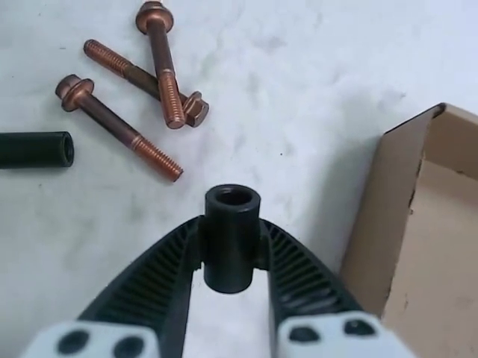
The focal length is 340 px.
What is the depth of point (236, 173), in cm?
19.2
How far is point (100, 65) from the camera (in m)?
0.19
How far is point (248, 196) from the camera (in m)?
0.13
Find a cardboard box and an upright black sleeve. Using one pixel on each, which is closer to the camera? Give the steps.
Cardboard box: at (418, 224), depth ~ 20.3 cm
Upright black sleeve: at (232, 235), depth ~ 11.5 cm
Depths: 11.5 < 20.3
Closer to the camera: upright black sleeve
